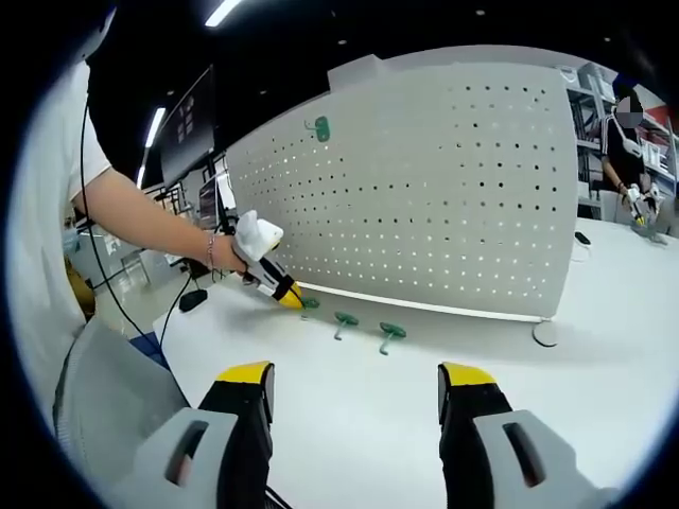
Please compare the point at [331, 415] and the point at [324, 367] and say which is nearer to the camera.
the point at [331, 415]
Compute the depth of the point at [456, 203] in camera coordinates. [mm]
270 millimetres
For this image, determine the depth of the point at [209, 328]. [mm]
401 millimetres
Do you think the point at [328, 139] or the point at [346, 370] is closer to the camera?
the point at [346, 370]
